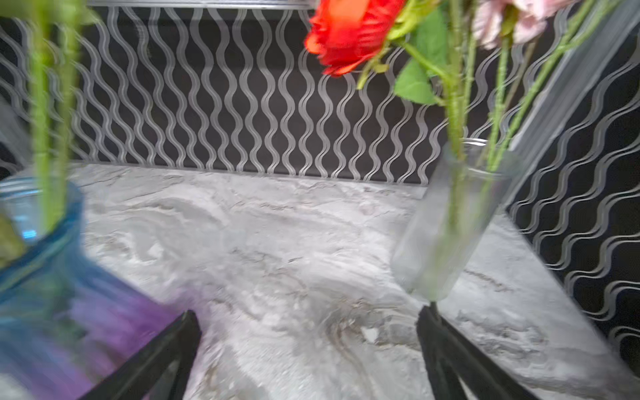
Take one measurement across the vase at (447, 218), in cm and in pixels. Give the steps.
Actual size ≈ 20.1 cm
Opposite edges: (406, 291), (485, 151)
Size in the image = sqrt((485 - 406)^2 + (291 - 151)^2) = 161 px
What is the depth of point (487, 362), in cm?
6.4
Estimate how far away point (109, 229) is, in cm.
40.8
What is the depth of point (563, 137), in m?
0.407
